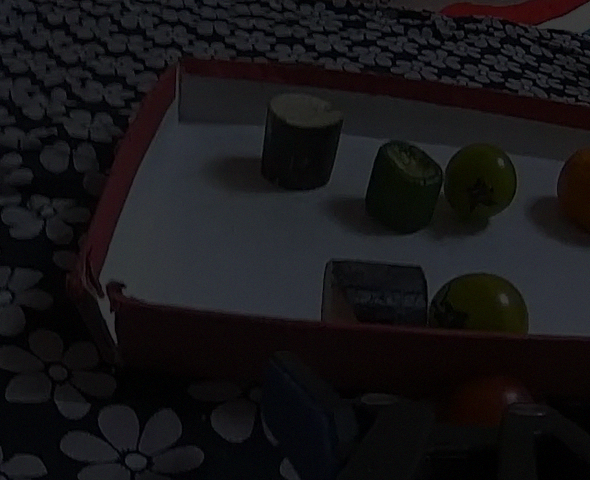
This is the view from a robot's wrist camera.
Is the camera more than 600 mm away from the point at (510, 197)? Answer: No.
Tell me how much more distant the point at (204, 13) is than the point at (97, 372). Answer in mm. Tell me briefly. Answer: 371 mm more distance.
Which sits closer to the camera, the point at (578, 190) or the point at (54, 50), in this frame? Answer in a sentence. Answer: The point at (578, 190) sits closer.
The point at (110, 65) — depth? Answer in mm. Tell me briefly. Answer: About 432 mm from the camera.
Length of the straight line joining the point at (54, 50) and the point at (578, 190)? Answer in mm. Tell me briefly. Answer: Just about 360 mm.
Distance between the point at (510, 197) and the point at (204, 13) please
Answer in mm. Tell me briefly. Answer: ~370 mm
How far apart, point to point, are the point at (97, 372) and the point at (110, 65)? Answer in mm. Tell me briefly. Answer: Roughly 285 mm in a straight line.
